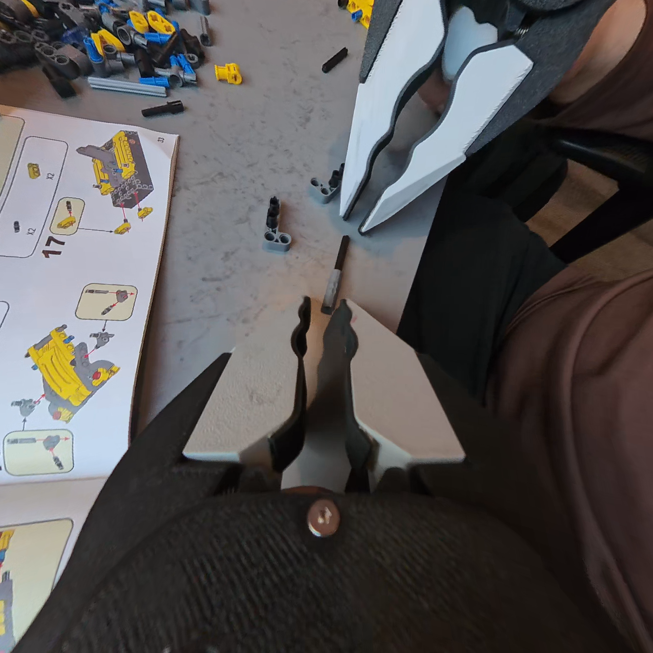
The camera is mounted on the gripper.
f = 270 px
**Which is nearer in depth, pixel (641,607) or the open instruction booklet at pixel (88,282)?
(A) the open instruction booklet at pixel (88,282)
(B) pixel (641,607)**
(A) the open instruction booklet at pixel (88,282)

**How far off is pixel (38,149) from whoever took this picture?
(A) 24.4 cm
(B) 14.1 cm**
(B) 14.1 cm

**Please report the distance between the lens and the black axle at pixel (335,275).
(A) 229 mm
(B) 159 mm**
(B) 159 mm

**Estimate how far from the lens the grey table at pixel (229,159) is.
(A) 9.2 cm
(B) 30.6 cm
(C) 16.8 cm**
(C) 16.8 cm

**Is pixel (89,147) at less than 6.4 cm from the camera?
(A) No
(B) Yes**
(A) No

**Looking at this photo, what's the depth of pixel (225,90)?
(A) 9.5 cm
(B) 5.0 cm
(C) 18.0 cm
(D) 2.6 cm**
(C) 18.0 cm

